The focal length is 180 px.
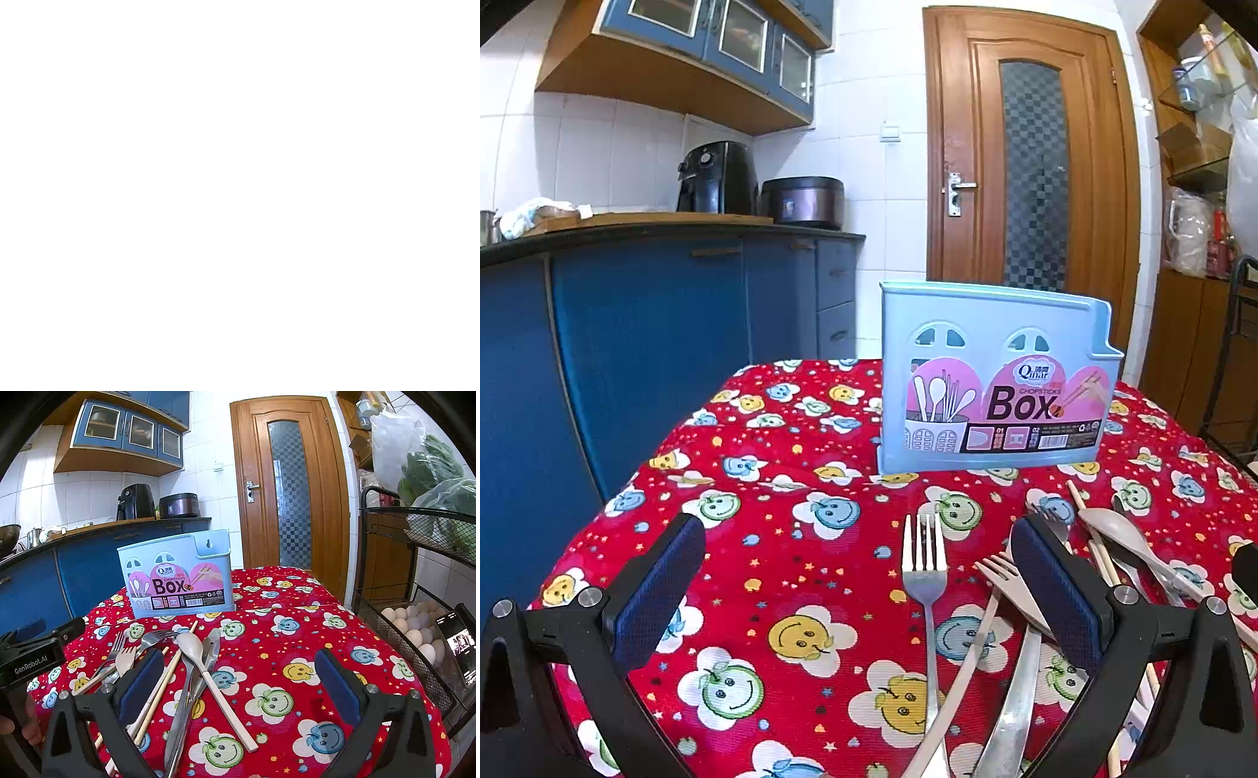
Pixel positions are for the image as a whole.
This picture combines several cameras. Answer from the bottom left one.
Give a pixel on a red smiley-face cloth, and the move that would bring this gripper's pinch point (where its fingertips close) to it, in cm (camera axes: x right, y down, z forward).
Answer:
(297,629), offset (7.6, 0.5, 9.6)

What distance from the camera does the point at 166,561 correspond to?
253mm

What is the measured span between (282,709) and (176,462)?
173.5 centimetres

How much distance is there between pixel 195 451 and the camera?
120.5 centimetres

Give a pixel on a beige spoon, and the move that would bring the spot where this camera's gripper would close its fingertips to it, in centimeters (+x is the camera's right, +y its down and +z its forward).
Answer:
(205, 671), offset (-3.2, 3.4, 3.4)

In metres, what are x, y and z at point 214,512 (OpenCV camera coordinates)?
(-0.202, -0.717, 1.416)

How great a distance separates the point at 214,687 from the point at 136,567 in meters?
0.222

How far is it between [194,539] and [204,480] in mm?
1432

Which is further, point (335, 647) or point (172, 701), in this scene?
point (335, 647)

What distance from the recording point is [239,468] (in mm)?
1179

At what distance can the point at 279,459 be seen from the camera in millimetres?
1076

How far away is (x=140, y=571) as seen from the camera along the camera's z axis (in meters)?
0.259

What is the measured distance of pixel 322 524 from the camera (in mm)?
1199

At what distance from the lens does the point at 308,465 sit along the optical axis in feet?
3.395

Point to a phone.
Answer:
[459, 644]

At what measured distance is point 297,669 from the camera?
0.529 ft

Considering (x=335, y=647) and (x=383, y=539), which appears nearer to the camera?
(x=335, y=647)

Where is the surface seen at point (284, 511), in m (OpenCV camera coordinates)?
(0.354, -0.658, 1.245)

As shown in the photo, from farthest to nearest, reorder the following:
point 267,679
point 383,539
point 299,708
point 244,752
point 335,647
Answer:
point 383,539, point 335,647, point 267,679, point 299,708, point 244,752

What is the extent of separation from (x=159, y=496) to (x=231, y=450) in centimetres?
81.9
